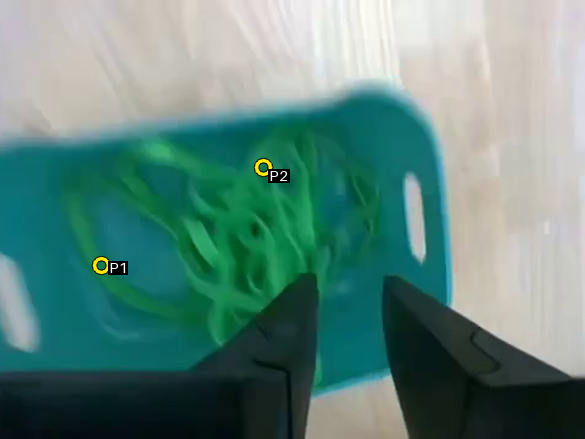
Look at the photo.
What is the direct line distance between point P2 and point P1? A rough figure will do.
8 cm.
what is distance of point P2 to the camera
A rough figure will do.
17 cm.
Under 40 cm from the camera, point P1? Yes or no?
Yes.
